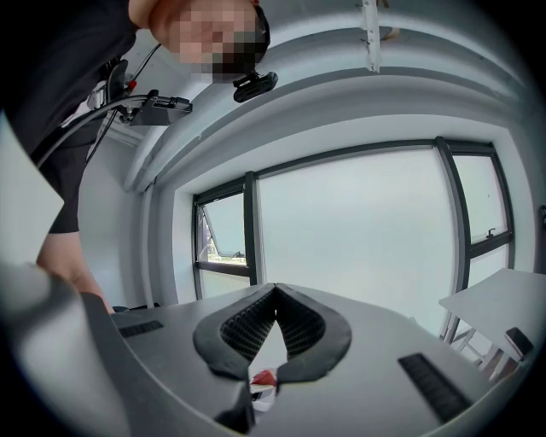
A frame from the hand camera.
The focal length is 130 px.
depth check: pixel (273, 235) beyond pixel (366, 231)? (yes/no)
yes
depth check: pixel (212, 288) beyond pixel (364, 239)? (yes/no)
yes
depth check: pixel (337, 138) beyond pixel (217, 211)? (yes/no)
no
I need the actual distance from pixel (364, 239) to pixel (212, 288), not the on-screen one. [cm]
159.5
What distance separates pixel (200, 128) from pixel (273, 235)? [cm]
98.5
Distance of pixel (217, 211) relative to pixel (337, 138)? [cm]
138.6
